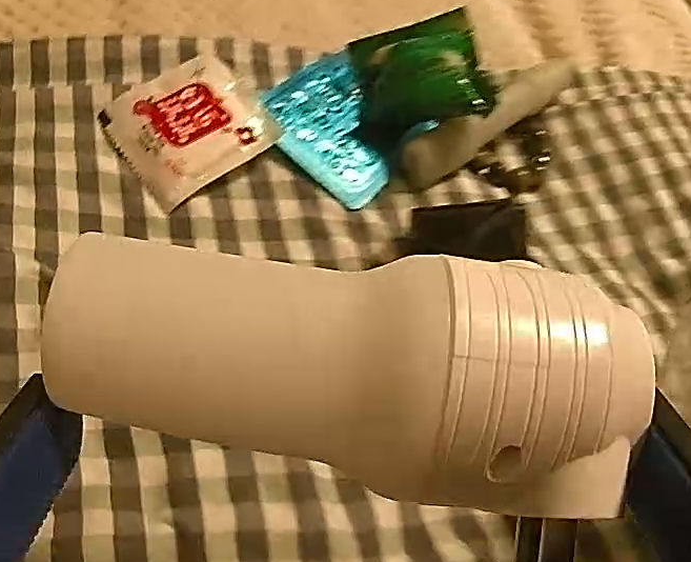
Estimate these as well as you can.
What is the distance between the camera and the point at (x=470, y=214), in inches? Round it.
=> 10 inches.
Which of the two, the point at (x=685, y=508) or the point at (x=290, y=158), is further from the camera?
=> The point at (x=290, y=158).
Roughly how far is the point at (x=290, y=158) from the point at (x=470, y=214) in the actual scene, in inches? Round it.
=> 3 inches.
